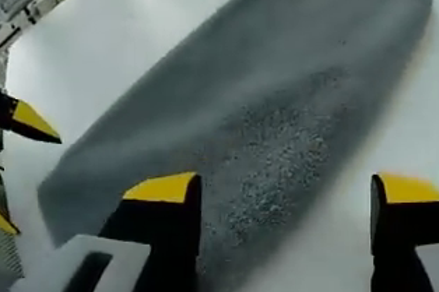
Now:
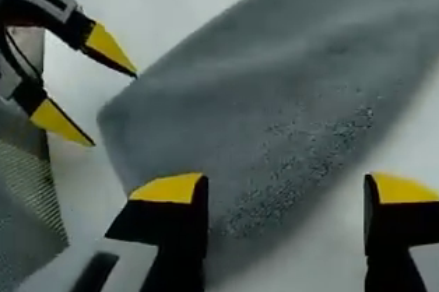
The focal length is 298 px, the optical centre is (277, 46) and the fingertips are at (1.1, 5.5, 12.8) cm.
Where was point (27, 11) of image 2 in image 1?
out of view
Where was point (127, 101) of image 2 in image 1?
[66, 170]
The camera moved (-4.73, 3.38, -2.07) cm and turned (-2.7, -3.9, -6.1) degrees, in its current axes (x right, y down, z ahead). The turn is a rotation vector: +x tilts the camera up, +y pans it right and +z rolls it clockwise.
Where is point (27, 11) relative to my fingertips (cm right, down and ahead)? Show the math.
In image 1: out of view, so can't triangulate
Depth by eye ≈ 17.0 cm
Right of the camera ≈ -19.6 cm
Down from the camera ≈ -2.7 cm
From the fingertips = (right, down, depth) − fingertips = (-19.6, -2.7, 17.0) − (1.1, 5.5, 12.8) = (-20.7, -8.2, 4.2) cm
Would closing now pinch that exact spot? no
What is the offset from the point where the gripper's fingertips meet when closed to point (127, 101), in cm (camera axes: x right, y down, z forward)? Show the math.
In image 1: (66, 170)
Lens distortion: too large to triangulate
Depth by eye ≈ 20.1 cm
Right of the camera ≈ -11.3 cm
Down from the camera ≈ 4.1 cm
From the fingertips = (right, down, depth) − fingertips = (-11.3, 4.1, 20.1) − (1.1, 5.5, 12.8) = (-12.4, -1.4, 7.3) cm
Would closing now pinch that exact spot? no
